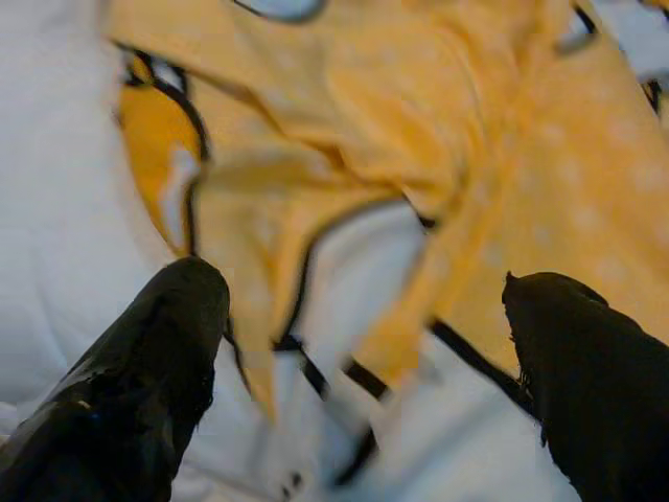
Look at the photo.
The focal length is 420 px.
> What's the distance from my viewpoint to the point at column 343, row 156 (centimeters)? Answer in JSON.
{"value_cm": 21.6}
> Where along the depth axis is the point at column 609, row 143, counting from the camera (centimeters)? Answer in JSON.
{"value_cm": 19.9}
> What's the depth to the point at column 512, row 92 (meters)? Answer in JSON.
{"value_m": 0.237}
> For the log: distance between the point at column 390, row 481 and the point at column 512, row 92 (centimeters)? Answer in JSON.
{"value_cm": 20.6}
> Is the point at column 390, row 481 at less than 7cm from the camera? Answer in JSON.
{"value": false}
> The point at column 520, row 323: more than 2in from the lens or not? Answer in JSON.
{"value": true}
